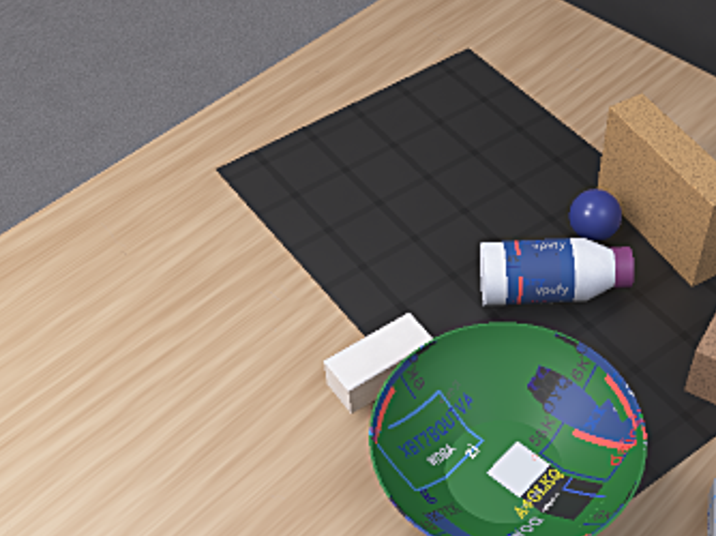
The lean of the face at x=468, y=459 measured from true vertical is 90 degrees.
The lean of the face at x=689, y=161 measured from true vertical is 89 degrees.
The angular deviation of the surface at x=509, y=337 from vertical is 34 degrees.
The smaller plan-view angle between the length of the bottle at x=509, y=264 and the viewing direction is 86 degrees.
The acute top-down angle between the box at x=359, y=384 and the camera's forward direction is 61 degrees.
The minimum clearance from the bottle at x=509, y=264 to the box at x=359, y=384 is 5 centimeters.
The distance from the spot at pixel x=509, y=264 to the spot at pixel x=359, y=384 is 14 centimeters.
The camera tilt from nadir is 41 degrees.
